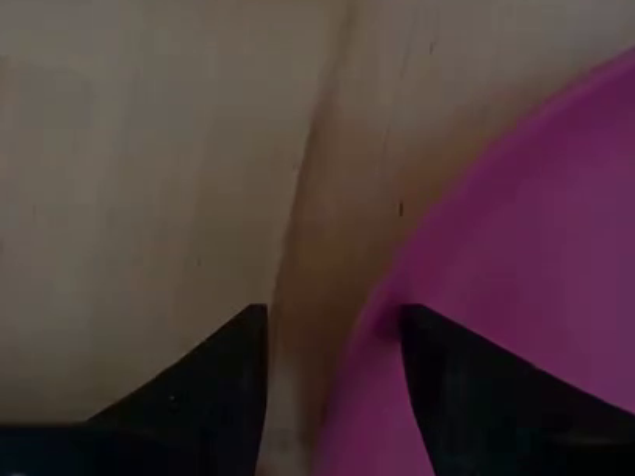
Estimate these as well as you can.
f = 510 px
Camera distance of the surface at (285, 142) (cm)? 11.1 cm, roughly.
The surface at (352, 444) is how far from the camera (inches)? Estimated at 4.5 in.
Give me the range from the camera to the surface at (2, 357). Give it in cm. The camera is 11.2 cm from the surface at (2, 357).
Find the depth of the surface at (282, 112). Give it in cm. Looks like 11.0 cm.
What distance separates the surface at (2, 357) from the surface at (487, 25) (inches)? Estimated: 5.2 in.
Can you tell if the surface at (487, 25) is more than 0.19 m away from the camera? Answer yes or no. no
